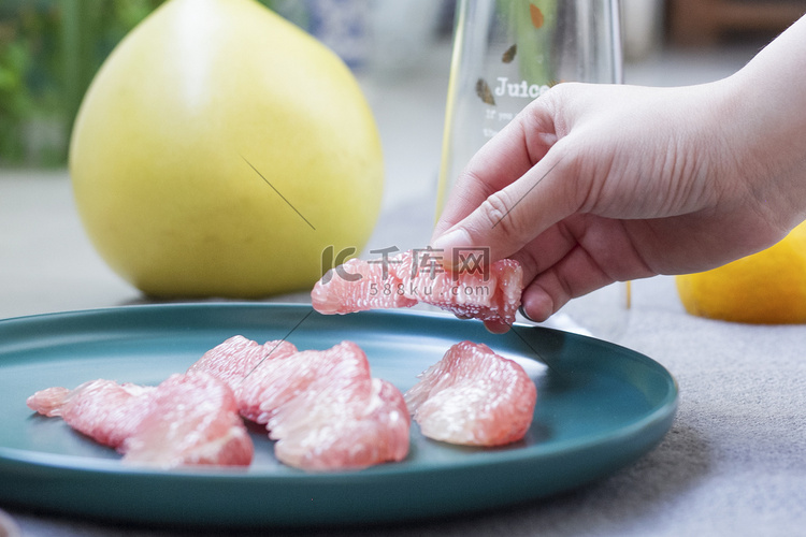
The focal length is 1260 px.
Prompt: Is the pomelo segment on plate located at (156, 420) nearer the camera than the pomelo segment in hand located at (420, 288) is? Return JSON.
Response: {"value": true}

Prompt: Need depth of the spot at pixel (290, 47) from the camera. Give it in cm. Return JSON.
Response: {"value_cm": 70.5}

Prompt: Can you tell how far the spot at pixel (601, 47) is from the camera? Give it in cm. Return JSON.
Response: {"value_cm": 62.8}

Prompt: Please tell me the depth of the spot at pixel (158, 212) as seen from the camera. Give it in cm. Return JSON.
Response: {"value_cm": 67.0}

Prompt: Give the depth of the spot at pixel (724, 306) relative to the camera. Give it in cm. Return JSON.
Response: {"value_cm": 69.8}

